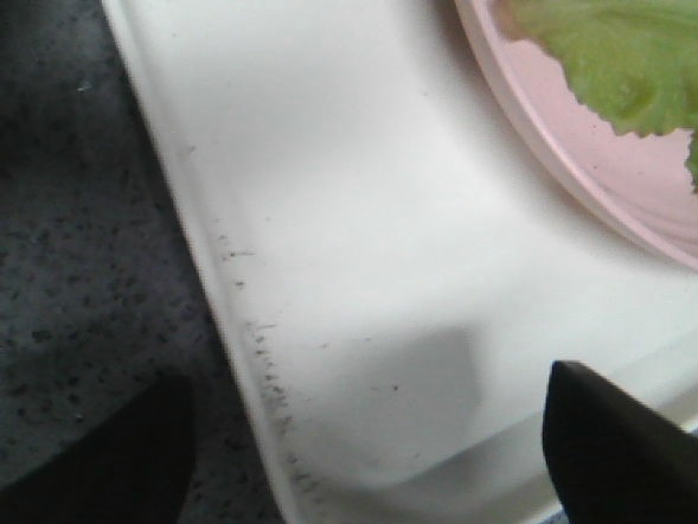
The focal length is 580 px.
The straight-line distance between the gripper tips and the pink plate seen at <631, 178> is 0.09 meters.
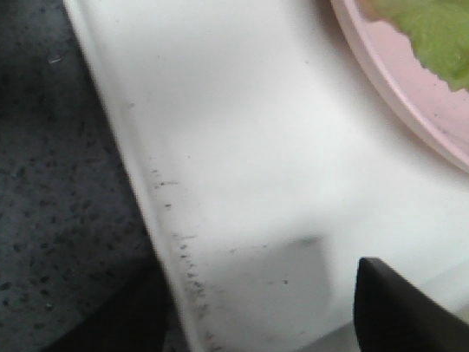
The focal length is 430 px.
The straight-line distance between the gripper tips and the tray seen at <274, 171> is 0.04 meters.
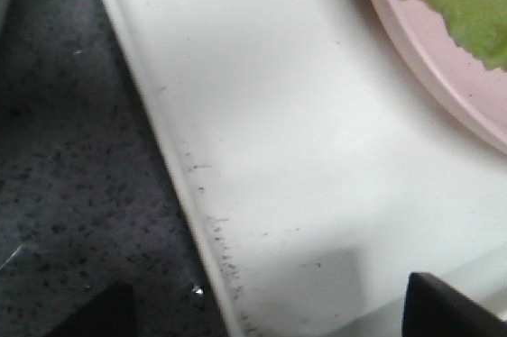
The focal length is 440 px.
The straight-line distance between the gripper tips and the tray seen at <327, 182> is 0.04 meters.
